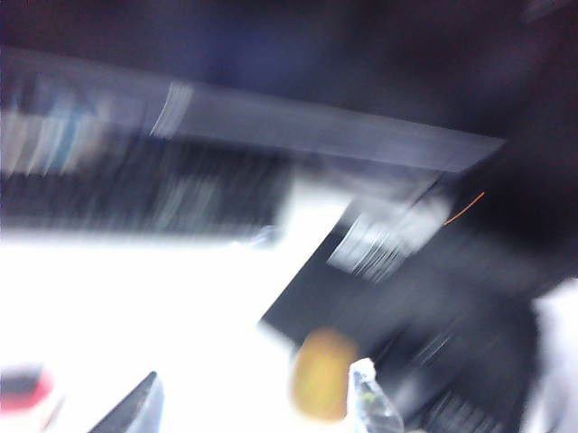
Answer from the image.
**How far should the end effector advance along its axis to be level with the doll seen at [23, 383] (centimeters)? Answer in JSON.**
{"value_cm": 12.5}

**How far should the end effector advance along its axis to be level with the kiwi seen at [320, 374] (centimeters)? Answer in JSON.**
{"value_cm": 14.4}

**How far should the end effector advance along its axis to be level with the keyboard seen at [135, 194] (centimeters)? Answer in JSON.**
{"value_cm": 33.4}

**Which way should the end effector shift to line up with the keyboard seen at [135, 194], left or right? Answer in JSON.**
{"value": "left"}

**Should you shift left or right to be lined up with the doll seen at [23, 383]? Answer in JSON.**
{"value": "left"}

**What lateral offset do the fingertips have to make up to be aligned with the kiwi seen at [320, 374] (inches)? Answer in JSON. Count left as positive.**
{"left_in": -1.0}

